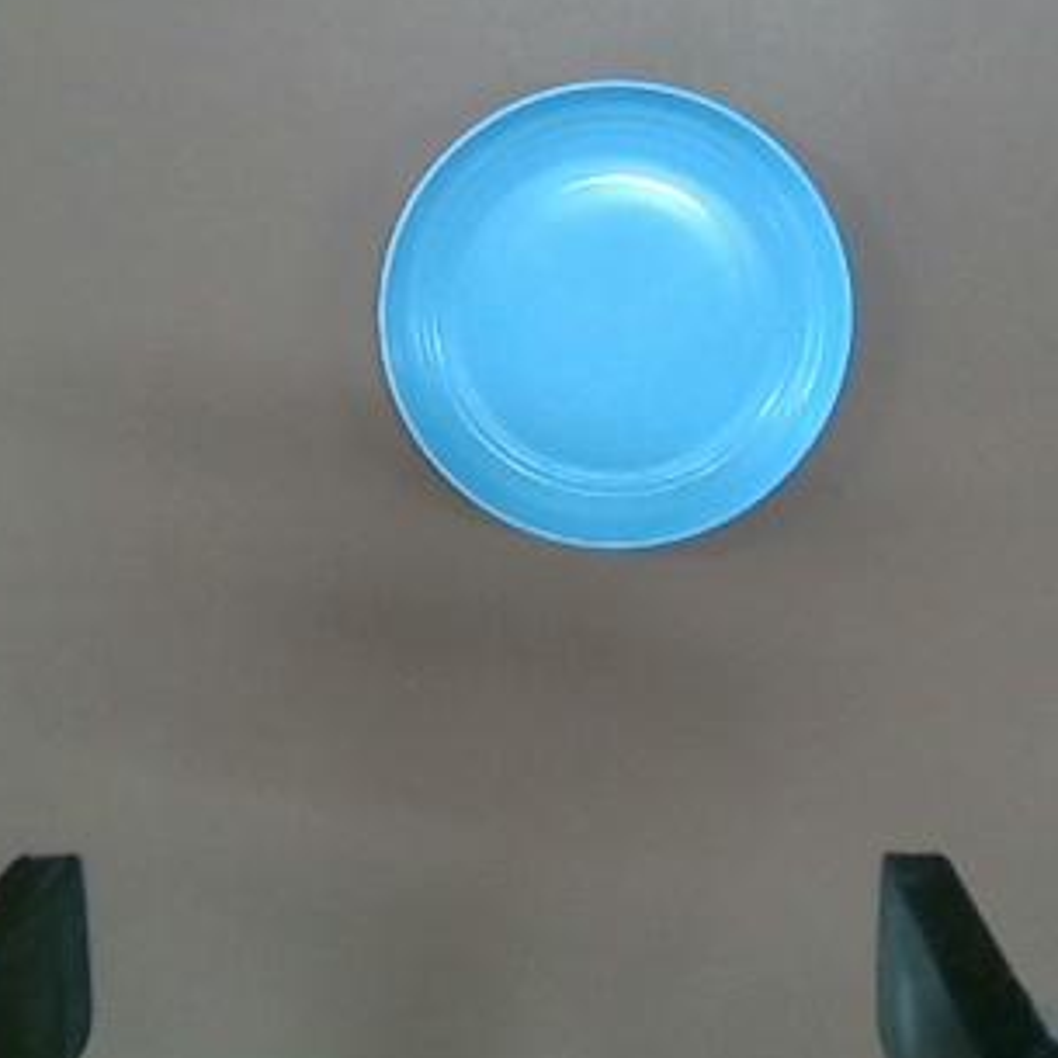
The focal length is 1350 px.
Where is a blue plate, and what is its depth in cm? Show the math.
Pixel: (615, 313)
Edge pixels: (449, 147), (782, 481)
Span in the image = sqrt((782 - 449)**2 + (481 - 147)**2) = 472 px
True span ~ 19.8 cm
Depth = focal length * true span / span in the image = 1350 * 19.8 / 472 = 56.6 cm
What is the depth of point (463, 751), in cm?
62.3
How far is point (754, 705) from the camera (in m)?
0.617
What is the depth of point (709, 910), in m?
0.635
